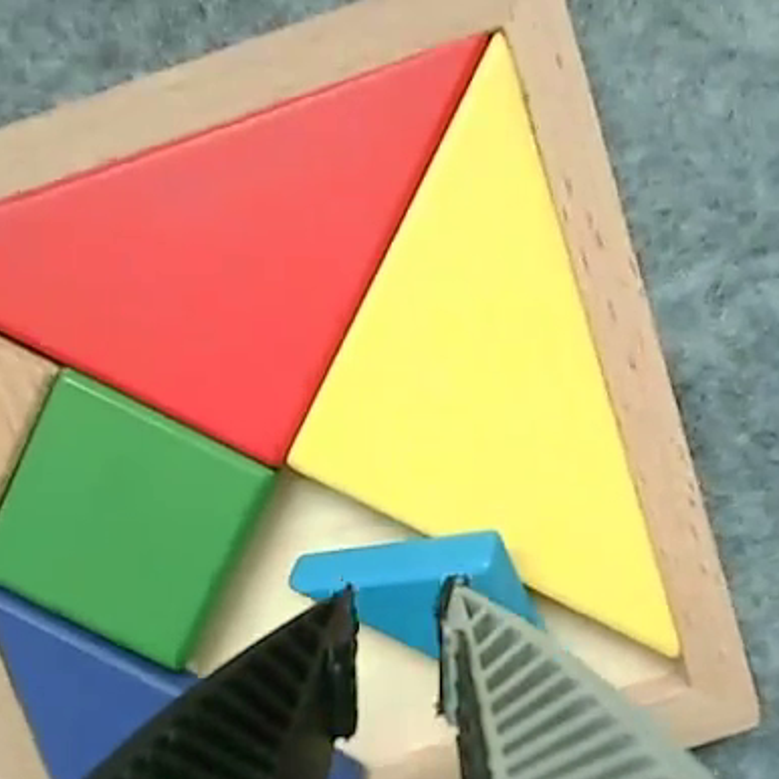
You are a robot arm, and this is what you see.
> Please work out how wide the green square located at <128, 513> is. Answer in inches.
1.4 in
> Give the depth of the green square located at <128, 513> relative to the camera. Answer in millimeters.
139 mm
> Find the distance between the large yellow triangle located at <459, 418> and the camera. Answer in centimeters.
13.6 cm
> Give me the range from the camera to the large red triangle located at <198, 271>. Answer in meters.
0.133 m
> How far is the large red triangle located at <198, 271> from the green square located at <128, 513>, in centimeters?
3.8 cm
